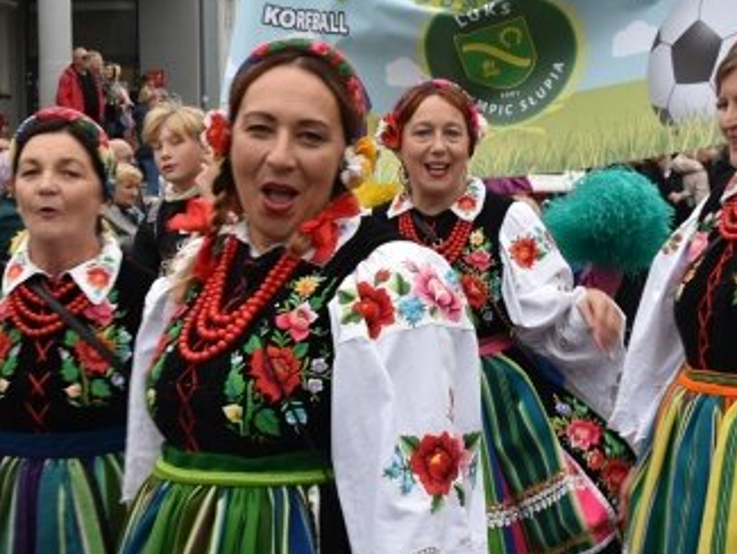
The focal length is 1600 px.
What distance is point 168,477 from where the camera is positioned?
2.77m

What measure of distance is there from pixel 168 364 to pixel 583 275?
126 inches

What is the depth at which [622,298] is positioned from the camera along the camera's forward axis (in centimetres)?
773

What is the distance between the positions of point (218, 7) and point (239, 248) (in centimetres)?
3160

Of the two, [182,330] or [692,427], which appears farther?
[692,427]

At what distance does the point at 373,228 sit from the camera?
2.79m

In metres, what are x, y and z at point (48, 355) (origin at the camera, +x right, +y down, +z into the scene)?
(-0.70, 0.17, 3.47)

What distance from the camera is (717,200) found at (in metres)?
4.00

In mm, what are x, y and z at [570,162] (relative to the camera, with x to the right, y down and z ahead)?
(698, -397, 5622)

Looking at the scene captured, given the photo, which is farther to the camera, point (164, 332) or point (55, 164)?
point (55, 164)

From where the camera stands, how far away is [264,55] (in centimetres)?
285

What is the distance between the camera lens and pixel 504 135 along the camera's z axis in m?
5.74

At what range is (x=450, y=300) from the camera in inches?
104

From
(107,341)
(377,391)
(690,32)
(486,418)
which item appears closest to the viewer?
(377,391)

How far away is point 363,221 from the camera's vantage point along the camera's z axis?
111 inches

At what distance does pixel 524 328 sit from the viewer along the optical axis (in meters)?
4.63

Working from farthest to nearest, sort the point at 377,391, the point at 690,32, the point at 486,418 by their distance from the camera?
1. the point at 690,32
2. the point at 486,418
3. the point at 377,391

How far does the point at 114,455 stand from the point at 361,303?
3.57ft

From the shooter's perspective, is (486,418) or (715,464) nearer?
(715,464)

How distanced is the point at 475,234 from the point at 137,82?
82.9 feet

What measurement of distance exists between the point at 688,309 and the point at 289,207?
1.43 m

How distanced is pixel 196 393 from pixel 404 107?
2.26 meters

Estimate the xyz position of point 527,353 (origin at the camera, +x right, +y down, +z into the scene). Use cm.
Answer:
(46, 22, 472)
